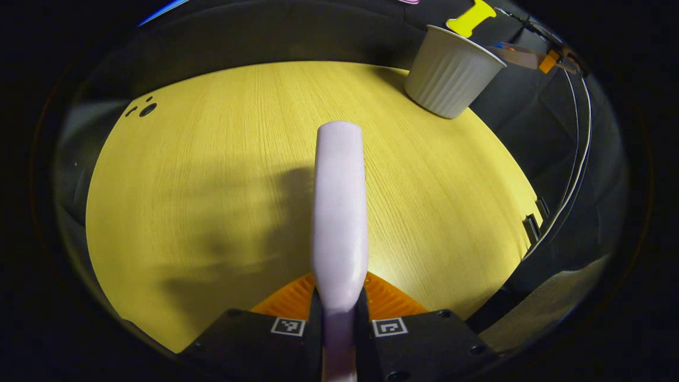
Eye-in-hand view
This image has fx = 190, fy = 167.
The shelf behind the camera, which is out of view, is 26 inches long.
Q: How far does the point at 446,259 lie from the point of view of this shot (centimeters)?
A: 20.0 centimetres
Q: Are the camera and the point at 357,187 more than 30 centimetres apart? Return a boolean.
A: False
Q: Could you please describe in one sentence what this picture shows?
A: A wide-angle view from a gripper shows a long, pale, rounded object held upright between its jaws over a yellow wood-grain table, with a whitish cup-like container near the far edge.
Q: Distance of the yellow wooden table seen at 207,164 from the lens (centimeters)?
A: 19.5 centimetres
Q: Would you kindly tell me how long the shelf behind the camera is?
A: 26 inches long
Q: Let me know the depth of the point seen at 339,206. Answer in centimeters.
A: 11.0 centimetres
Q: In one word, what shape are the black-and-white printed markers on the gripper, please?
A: Square
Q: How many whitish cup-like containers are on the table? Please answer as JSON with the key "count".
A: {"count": 1}
